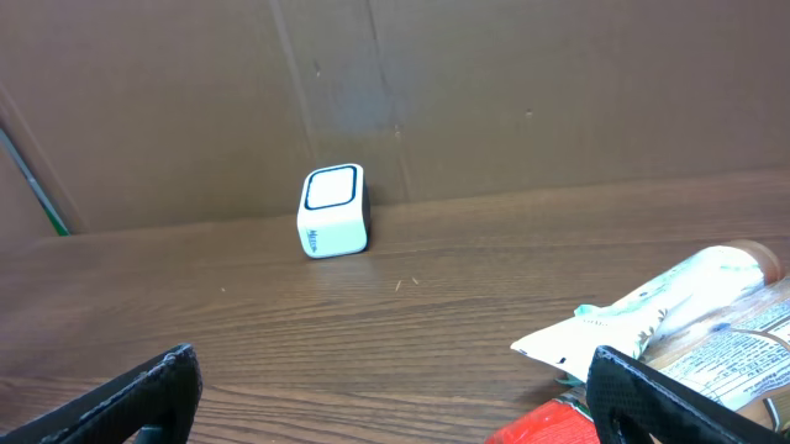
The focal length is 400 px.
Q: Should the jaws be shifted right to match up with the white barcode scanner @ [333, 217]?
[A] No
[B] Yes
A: [A] No
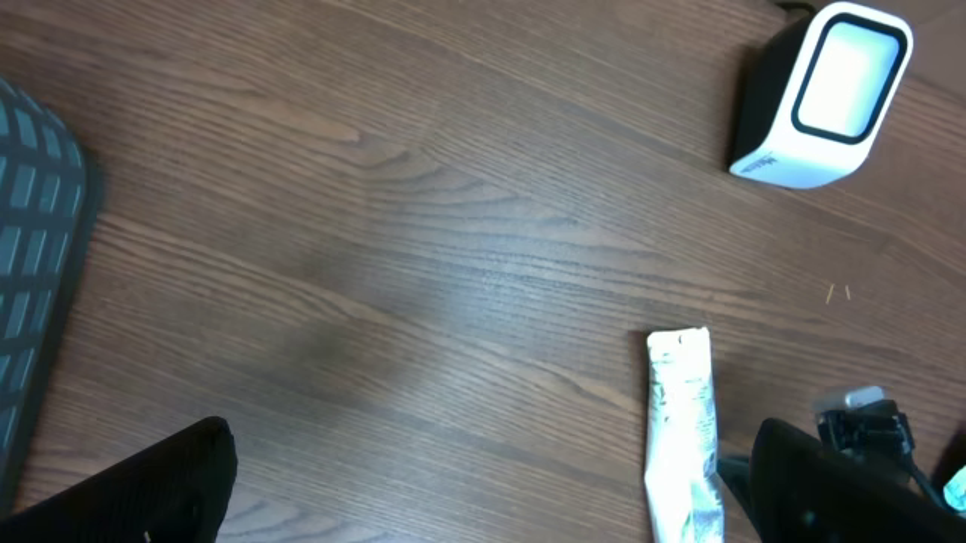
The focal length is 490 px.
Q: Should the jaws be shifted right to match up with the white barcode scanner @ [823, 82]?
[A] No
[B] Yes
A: [B] Yes
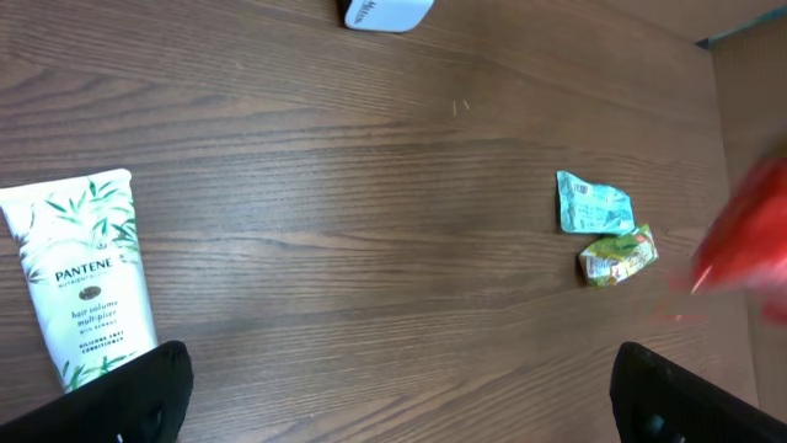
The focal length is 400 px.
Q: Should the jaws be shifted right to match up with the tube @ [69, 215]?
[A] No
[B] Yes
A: [A] No
